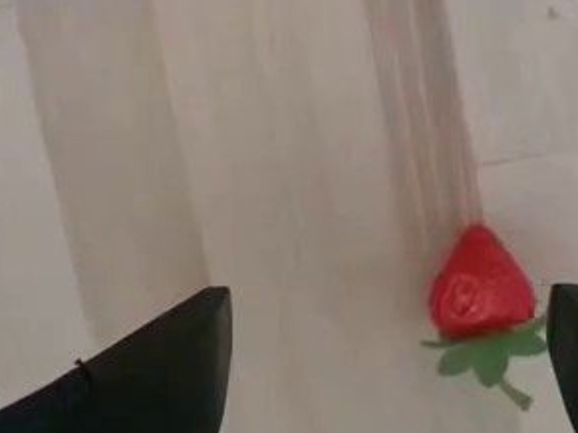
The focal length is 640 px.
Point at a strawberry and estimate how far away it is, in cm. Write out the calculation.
Location: (477, 283)
Endpoints: (429, 307), (516, 263)
Span in pixels = √((516 - 429)² + (307 - 263)²) = 97 px
True span ≈ 2.9 cm
Distance from the camera = focal length × true span / span in pixels = 640 × 2.9 / 97 = 19.1 cm
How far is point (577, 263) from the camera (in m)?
0.206
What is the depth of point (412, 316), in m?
0.213
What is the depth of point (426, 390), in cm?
21.6
